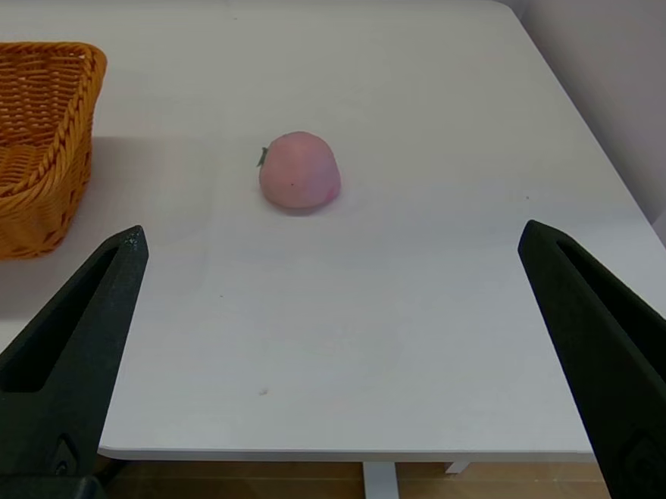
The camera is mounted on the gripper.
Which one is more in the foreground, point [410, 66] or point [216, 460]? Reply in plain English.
The closer one is point [216, 460].

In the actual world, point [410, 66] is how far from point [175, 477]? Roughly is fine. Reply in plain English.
Roughly 76 cm in a straight line.

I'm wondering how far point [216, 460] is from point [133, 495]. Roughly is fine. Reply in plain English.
Roughly 66 cm.

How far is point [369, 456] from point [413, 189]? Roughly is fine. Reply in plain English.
Somewhere around 23 cm.

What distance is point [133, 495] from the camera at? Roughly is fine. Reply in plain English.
Looks like 80 cm.

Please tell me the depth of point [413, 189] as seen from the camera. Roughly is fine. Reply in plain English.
The camera is 44 cm from point [413, 189].

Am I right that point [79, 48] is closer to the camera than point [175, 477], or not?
Yes.

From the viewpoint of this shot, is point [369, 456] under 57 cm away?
Yes.

